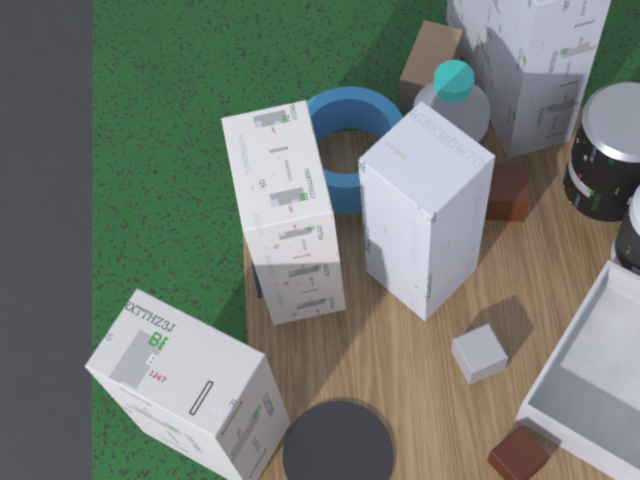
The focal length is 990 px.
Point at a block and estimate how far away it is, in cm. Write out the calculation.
Location: (479, 353)
Opposite edges: (469, 331), (489, 375)
Span in pixels = sqrt((489 - 469)**2 + (375 - 331)**2) = 48 px
Actual span ~ 4.0 cm
Distance from the camera = focal length * actual span / span in pixels = 990 * 4.0 / 48 = 82.5 cm
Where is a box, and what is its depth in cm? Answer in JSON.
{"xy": [427, 59], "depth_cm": 87.2}
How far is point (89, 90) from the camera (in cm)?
191.4
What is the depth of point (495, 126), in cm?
88.7
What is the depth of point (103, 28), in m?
0.978
